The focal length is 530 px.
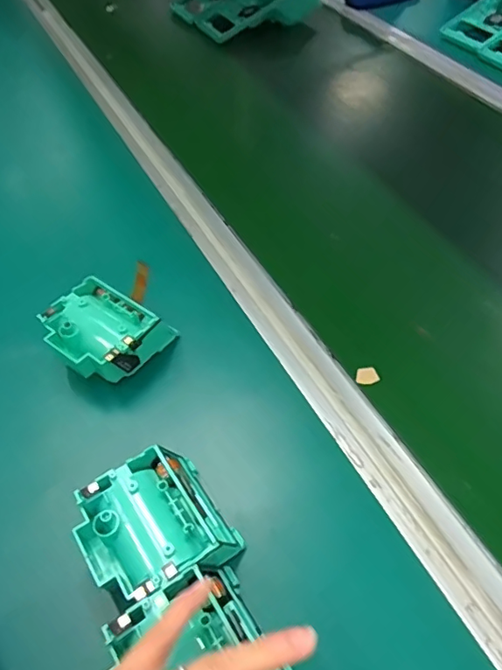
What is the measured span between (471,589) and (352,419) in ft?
0.41

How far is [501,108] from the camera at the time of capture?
0.67 metres

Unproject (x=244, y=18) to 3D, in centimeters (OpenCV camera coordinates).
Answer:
(-1.0, -47.2, 78.7)

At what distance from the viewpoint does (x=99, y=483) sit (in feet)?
1.02

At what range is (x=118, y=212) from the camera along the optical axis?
93.8 centimetres

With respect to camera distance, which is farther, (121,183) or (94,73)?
(121,183)

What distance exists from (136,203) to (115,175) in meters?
0.06

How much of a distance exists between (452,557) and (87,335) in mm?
283

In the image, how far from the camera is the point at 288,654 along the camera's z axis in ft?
0.71

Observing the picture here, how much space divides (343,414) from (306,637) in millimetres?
173

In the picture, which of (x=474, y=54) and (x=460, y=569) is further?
(x=474, y=54)

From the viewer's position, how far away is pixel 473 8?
2.585ft

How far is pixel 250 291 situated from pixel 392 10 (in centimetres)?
71.3

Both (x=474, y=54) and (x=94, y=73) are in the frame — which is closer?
(x=94, y=73)

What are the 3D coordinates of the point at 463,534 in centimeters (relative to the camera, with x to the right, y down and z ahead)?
(13.2, 12.5, 32.9)

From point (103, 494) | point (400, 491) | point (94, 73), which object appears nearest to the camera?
point (103, 494)

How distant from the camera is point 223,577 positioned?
0.979 feet

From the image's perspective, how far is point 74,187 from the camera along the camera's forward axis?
887 millimetres

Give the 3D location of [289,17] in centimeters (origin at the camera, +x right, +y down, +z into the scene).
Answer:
(5.9, -49.0, 81.2)

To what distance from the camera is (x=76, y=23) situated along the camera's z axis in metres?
0.83

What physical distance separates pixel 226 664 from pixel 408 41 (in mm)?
897

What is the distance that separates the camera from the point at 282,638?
0.22m

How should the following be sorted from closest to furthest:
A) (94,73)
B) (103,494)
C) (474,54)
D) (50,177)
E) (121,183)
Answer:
(103,494) → (94,73) → (474,54) → (50,177) → (121,183)
